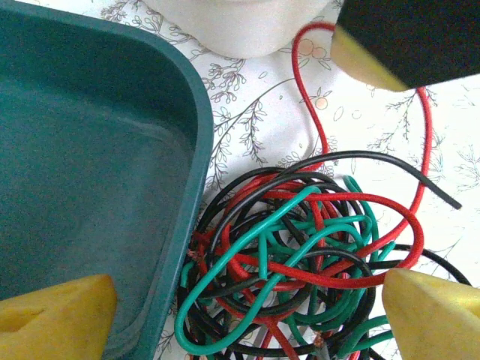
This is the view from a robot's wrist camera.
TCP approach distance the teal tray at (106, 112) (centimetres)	11.0
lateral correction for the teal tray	left
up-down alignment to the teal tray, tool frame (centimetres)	up 3.1
